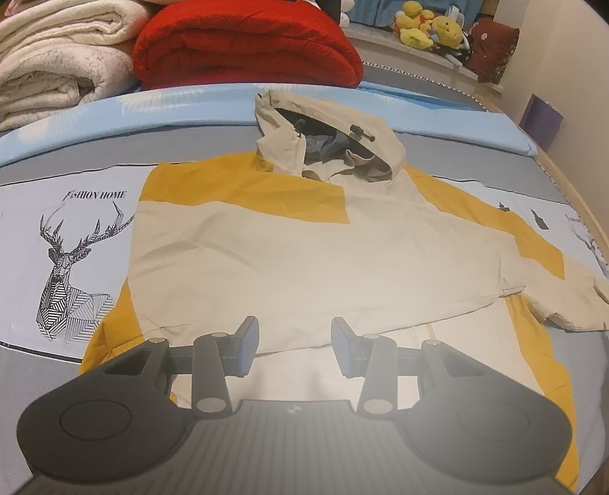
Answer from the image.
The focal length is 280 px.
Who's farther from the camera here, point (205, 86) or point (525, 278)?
point (205, 86)

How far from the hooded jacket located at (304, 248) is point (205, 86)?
18.7 inches

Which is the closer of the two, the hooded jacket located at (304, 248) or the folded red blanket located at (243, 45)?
the hooded jacket

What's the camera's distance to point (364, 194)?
15.1 inches

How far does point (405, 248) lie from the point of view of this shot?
14.2 inches

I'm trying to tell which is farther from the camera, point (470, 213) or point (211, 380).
point (470, 213)

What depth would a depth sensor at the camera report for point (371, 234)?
14.3 inches

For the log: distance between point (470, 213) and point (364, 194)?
9.1 inches

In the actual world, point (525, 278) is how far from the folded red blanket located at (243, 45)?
28.6 inches

